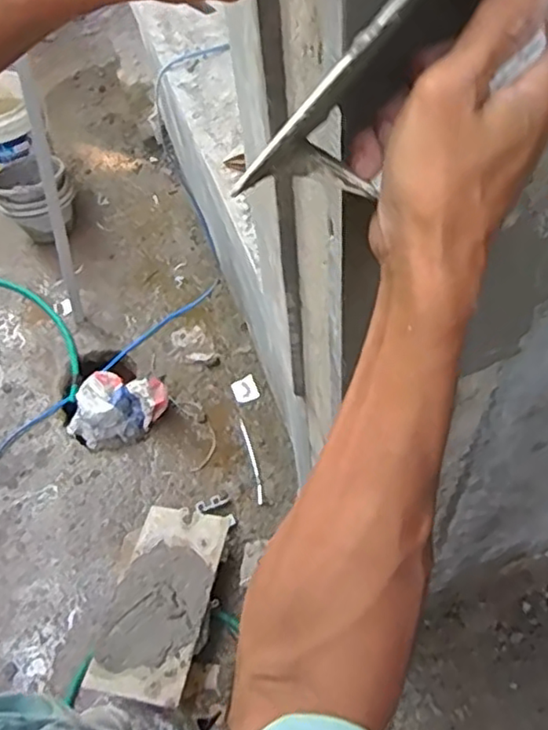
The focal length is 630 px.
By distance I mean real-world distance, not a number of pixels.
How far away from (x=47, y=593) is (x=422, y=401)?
143.9 centimetres

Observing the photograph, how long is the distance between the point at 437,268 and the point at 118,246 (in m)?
2.113

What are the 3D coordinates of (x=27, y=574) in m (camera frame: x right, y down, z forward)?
(-0.574, 0.486, 1.520)

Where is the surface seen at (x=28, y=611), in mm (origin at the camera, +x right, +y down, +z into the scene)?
(-551, 550, 1471)

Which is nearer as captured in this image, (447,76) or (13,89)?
(447,76)

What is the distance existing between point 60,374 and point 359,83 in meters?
1.733

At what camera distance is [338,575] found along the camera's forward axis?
0.973ft

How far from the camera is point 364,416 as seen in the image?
291 mm

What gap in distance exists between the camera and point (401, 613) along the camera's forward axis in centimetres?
29.6

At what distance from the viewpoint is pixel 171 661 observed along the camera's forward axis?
1.289m

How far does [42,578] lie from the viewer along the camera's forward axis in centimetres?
150.8

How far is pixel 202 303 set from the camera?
6.592ft

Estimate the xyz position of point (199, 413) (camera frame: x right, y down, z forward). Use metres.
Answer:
(-0.208, 0.132, 1.789)

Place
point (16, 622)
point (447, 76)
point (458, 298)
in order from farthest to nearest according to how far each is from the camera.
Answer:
point (16, 622)
point (458, 298)
point (447, 76)

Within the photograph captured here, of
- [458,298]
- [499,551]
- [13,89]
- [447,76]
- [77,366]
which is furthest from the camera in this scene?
[13,89]

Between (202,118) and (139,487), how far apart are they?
95.5 centimetres

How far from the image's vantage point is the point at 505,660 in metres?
1.317

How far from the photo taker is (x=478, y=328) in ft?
1.826

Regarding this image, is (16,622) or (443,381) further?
(16,622)

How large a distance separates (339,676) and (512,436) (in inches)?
20.70

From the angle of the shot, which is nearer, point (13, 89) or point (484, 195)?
point (484, 195)

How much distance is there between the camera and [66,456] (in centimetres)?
172.7

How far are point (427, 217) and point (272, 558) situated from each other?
18.5cm
